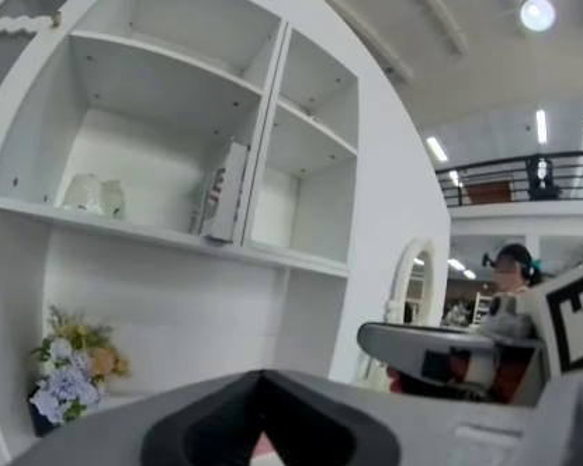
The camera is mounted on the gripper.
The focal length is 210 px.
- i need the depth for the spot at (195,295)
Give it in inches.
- Roughly 20.0 in.
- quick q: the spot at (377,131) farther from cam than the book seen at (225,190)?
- yes
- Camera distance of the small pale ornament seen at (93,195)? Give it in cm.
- Roughly 27.9 cm.
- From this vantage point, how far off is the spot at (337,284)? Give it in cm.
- The depth is 52.9 cm.
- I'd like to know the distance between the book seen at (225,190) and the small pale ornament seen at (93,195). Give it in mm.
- Best guess: 247 mm.
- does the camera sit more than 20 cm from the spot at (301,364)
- yes
